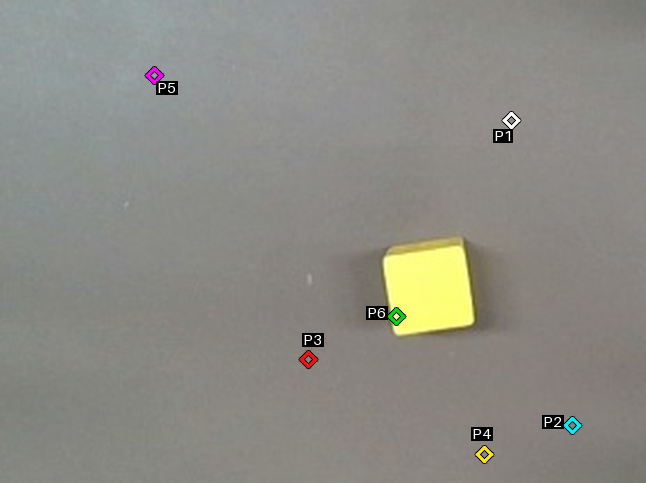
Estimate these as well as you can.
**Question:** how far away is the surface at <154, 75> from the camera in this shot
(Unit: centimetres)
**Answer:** About 57.9 centimetres

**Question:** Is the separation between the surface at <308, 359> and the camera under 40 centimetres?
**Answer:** No

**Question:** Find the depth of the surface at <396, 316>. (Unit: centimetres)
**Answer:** About 52.3 centimetres

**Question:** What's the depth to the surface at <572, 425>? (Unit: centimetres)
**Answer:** About 56.4 centimetres

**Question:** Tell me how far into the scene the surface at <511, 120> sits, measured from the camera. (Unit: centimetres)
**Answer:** About 54.6 centimetres

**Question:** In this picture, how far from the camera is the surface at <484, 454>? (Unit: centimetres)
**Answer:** About 57.6 centimetres

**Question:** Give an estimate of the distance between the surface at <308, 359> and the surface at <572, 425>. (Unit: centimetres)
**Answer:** About 18.2 centimetres

